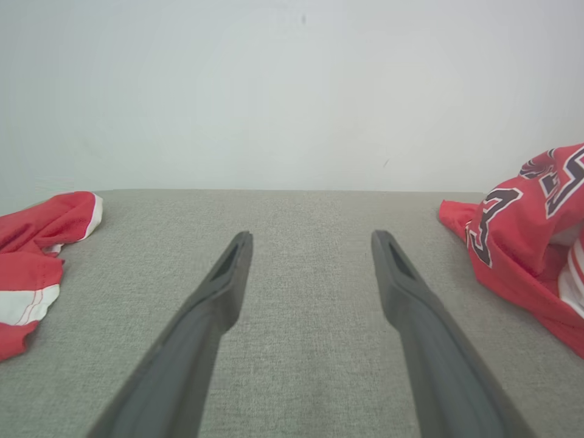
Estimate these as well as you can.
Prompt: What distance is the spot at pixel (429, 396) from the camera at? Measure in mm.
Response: Roughly 59mm

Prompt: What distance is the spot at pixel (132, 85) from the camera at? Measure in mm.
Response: Roughly 565mm

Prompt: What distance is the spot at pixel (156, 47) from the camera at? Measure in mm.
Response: Roughly 540mm

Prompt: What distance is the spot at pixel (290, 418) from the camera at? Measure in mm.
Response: Roughly 173mm

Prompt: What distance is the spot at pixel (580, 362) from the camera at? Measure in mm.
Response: Roughly 199mm

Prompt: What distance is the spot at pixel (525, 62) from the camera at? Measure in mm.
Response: Roughly 560mm

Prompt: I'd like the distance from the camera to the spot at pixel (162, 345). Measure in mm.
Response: Roughly 66mm

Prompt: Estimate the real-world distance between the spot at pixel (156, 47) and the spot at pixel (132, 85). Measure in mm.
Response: Roughly 82mm

